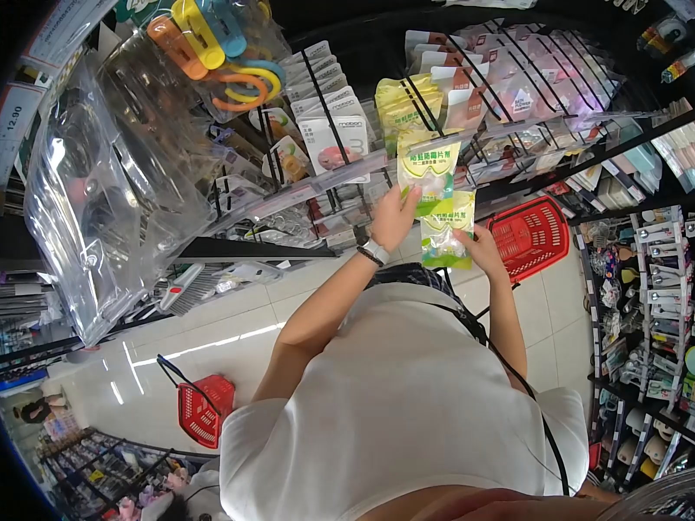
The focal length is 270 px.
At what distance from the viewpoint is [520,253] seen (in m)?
1.351

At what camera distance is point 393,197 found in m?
0.404

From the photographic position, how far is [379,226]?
414 millimetres

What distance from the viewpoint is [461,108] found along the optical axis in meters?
0.379

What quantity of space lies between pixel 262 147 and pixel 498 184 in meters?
1.228

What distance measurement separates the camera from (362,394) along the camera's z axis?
0.716 ft

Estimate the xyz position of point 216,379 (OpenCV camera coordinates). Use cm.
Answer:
(-96.6, 84.3, 162.6)

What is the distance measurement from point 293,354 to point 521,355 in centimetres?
39.1

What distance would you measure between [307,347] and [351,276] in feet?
0.416

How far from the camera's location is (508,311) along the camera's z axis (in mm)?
418

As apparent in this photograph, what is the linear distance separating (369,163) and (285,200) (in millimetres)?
124

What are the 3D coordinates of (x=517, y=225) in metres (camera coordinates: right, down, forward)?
(1.039, -0.220, 1.391)

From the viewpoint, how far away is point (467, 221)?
480mm

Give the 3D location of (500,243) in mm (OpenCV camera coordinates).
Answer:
(890, -100, 1380)

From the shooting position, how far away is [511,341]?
0.398 meters

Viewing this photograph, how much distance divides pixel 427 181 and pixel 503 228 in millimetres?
1273

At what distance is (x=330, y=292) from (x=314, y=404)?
20.5cm

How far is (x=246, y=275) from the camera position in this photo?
93.9 cm
